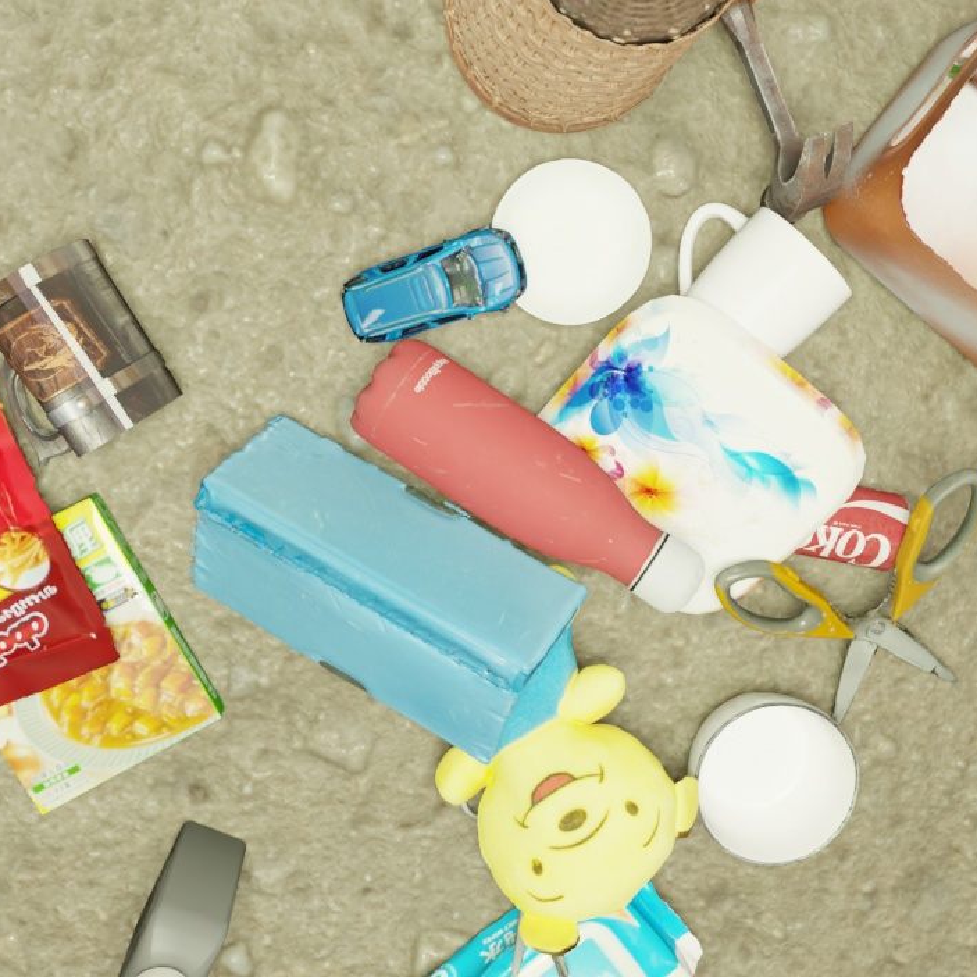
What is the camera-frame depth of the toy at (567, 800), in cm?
82.7
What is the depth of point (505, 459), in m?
0.758
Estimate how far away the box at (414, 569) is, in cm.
79.7
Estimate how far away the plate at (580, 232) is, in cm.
82.5
